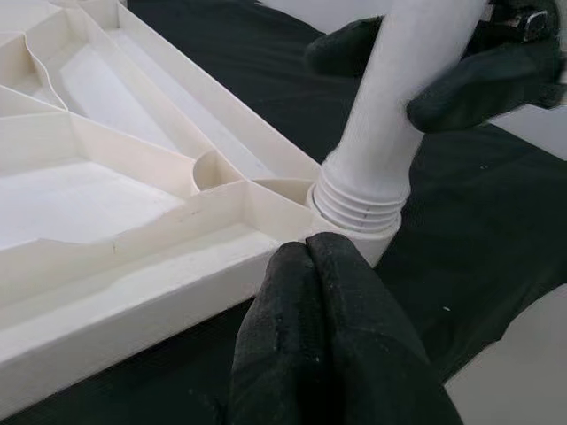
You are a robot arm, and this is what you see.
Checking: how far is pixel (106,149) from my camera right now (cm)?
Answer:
The depth is 21.2 cm.
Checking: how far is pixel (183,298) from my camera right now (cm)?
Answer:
The depth is 14.4 cm.
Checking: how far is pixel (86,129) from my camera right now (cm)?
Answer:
The depth is 20.8 cm.
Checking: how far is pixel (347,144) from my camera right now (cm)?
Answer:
The depth is 16.0 cm.
